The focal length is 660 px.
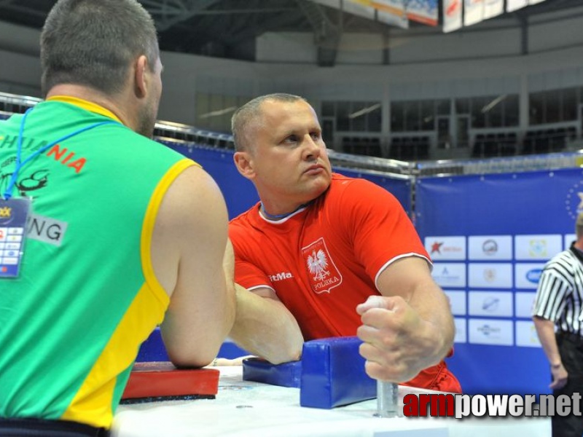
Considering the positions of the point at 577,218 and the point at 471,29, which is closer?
the point at 577,218

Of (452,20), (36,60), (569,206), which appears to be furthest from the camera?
(36,60)

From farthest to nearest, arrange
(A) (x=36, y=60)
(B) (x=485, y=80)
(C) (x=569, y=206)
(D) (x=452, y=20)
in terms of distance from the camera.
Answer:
(B) (x=485, y=80) > (A) (x=36, y=60) > (D) (x=452, y=20) > (C) (x=569, y=206)

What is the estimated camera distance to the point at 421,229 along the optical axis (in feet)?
19.9

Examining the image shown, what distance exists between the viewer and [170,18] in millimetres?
16875

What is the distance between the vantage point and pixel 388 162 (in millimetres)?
5777

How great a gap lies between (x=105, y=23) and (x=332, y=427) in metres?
0.77

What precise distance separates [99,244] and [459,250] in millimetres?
5243

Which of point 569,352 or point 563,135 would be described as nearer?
point 569,352

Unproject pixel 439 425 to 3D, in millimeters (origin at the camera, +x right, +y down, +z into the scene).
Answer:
(214, 299, 954)

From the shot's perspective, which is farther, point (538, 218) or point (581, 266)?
point (538, 218)

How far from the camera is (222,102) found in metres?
17.3

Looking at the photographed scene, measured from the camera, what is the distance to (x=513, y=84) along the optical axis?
17.3 m

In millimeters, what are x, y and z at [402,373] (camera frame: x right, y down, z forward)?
(162, 228, 967)

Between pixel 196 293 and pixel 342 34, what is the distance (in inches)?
725

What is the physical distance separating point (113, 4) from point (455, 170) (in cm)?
512

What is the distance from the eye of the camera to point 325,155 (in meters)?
2.05

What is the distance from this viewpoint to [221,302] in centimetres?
113

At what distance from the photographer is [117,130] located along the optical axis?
1061 mm

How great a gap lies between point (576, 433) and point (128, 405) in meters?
3.76

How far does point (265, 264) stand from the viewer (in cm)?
202

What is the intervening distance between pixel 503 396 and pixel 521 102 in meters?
17.4

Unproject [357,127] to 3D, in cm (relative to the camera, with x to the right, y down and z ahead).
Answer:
(181, -251, 1812)
